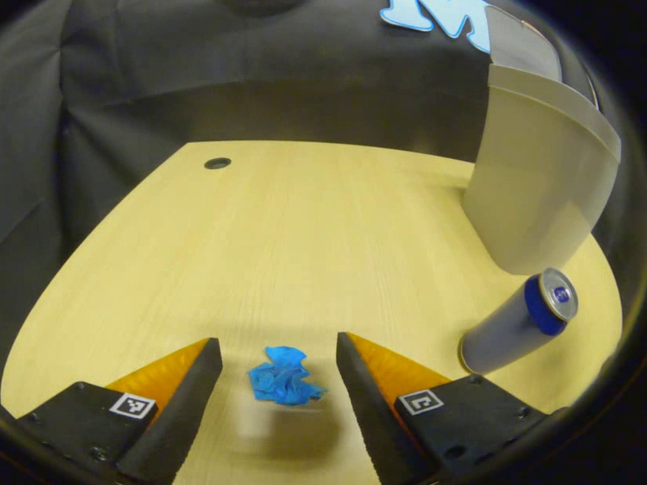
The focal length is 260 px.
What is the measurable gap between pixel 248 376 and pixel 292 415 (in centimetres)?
5.3

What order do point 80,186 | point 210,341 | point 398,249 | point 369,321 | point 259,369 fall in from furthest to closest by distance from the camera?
point 80,186
point 398,249
point 369,321
point 259,369
point 210,341

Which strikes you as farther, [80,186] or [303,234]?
[80,186]

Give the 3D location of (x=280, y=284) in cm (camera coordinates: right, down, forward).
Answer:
(-4.4, 5.1, 25.7)

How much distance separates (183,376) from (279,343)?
127mm

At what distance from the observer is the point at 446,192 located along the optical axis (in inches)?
17.85

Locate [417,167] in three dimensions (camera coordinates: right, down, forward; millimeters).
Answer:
(224, -191, 529)

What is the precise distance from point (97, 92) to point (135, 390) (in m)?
0.85

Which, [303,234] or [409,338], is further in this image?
[303,234]

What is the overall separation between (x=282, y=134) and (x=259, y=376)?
1.959 ft

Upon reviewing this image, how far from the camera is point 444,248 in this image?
329 mm

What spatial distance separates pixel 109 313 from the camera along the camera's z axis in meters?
0.19

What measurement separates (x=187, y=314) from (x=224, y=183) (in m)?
0.28

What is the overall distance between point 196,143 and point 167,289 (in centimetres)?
51.9

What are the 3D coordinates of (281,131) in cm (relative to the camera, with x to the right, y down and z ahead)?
(-9.7, -31.8, 57.3)

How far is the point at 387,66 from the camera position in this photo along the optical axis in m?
0.45

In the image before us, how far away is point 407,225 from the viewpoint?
0.36m

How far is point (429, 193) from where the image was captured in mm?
440

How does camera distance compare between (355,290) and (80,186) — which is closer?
(355,290)

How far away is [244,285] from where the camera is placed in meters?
0.25

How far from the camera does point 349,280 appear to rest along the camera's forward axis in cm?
27.2

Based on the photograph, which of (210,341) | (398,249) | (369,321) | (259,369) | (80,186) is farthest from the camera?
(80,186)

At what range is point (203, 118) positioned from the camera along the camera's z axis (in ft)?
1.72
